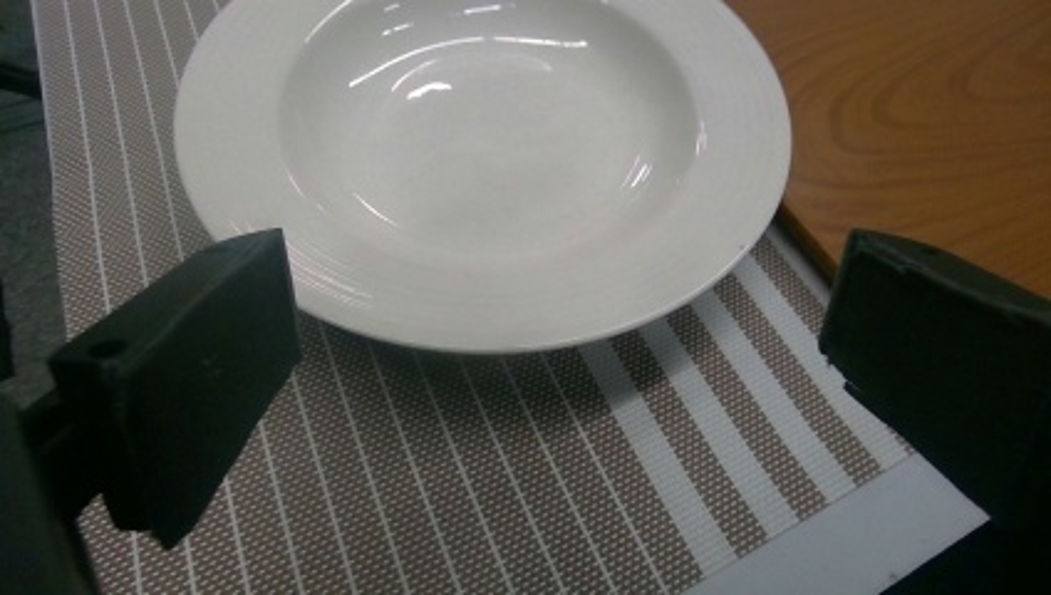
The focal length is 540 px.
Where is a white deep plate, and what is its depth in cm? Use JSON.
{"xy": [509, 159], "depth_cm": 21.3}
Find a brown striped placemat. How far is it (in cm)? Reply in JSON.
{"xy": [586, 469], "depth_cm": 16.5}
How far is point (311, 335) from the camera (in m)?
0.181
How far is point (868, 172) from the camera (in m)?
0.223
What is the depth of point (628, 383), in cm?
17.9
